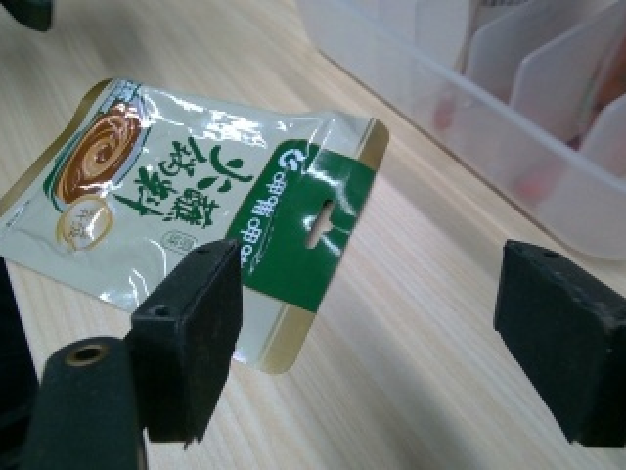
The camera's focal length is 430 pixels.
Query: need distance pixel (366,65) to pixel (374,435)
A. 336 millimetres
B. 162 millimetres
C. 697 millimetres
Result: B
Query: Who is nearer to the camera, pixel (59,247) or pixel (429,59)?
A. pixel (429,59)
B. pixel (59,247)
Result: A
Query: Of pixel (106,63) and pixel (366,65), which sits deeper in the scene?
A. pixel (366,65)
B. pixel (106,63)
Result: B
